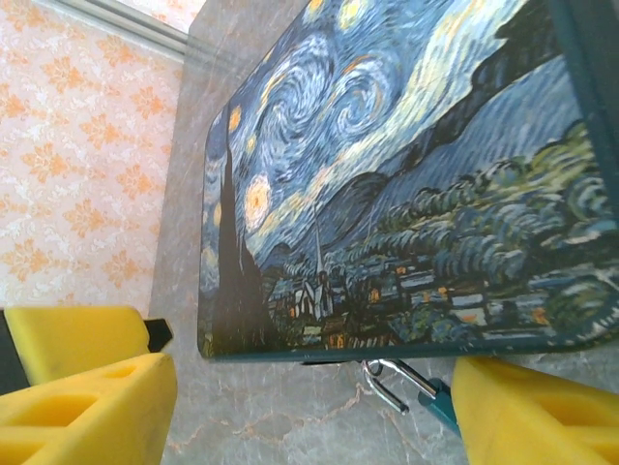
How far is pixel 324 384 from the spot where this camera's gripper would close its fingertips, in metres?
0.133

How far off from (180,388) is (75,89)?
485mm

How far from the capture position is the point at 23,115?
0.540 meters

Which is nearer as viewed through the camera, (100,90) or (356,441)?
(356,441)

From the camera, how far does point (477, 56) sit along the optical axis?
8.0 cm

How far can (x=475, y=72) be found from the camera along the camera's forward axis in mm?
80

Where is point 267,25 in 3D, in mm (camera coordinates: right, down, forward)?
(-44, -195, 361)

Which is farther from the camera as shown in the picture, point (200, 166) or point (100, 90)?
point (100, 90)

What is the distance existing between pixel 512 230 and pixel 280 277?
0.079 metres

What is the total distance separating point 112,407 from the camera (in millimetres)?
67

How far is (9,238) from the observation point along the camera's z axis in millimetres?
519

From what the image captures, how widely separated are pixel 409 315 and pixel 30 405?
75mm

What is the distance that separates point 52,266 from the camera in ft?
1.789

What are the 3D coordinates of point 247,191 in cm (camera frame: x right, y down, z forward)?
(-2.8, -1.6, 16.0)

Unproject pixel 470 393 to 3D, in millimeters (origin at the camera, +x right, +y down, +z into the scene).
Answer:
(35, 37, 84)

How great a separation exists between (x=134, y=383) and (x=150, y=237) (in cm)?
60.2

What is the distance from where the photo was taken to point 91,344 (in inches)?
4.52

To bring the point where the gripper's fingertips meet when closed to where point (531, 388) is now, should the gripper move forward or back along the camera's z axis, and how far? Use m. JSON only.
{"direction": "back", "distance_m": 0.021}

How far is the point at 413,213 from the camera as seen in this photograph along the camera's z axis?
0.086 metres

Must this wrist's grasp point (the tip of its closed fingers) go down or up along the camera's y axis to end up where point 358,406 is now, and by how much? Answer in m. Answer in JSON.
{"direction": "down", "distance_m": 0.055}

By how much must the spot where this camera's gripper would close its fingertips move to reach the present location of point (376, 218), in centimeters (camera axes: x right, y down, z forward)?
(1.6, -3.8, 0.3)

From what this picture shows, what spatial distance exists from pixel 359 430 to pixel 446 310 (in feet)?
0.464

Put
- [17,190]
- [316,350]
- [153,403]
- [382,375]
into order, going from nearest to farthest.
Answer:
[153,403], [316,350], [382,375], [17,190]

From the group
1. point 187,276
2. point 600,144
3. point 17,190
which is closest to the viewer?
point 600,144

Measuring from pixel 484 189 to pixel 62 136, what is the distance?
657 millimetres

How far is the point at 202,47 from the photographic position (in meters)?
0.531

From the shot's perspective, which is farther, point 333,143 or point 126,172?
point 126,172
